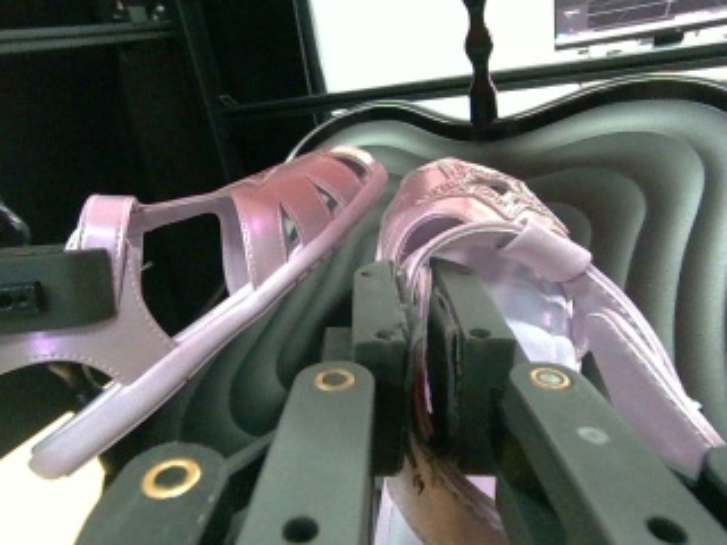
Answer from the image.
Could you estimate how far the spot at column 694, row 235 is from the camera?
Roughly 20.5 cm.

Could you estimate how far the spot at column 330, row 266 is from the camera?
Roughly 28.3 cm.

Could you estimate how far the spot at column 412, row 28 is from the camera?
Roughly 129.5 cm.

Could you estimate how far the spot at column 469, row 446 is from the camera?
Roughly 7.6 cm.

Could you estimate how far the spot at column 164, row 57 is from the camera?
Roughly 126.1 cm.

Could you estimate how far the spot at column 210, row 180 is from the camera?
Roughly 142.0 cm.

